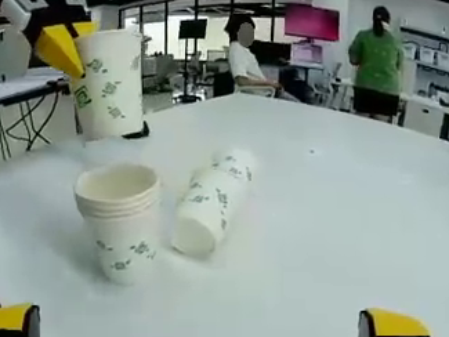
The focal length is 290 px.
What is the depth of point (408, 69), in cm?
214.6
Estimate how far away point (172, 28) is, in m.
5.387
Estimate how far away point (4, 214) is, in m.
0.355
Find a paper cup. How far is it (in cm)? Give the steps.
Location: (213, 199)
Opposite edges: (189, 189), (237, 213)
Size in the image = √((237 − 189)² + (213 − 189)²) = 54 px
Physical size ≈ 5.8 cm
Depth = focal length × physical size / size in the image = 290 × 5.8 / 54 = 31.1 cm
